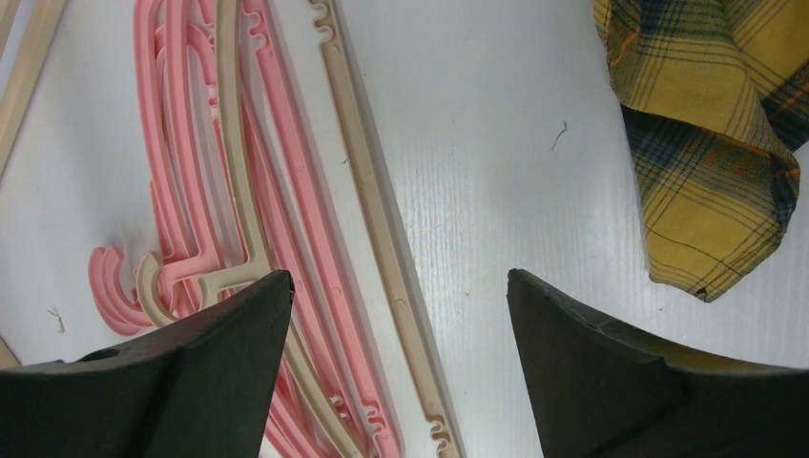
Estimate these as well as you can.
Question: Need to know: does aligning with the beige strip at pixel x=378, y=215 require a leftward move of the jaws? Yes or no?
Answer: Yes.

Question: How far does the camera sit from the beige strip at pixel x=378, y=215?
Answer: It's 0.280 metres away.

